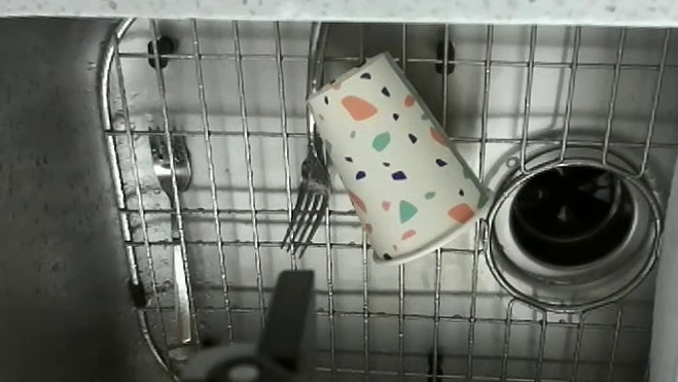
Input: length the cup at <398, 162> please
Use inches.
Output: Approx. 4.5 inches.
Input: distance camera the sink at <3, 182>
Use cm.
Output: Approx. 44.2 centimeters.
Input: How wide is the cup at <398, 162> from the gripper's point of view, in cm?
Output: Approx. 6.9 centimeters.
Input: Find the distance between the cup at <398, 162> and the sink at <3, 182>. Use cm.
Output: Approx. 23.1 centimeters.
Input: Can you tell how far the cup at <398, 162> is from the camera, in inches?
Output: Approx. 17.2 inches.
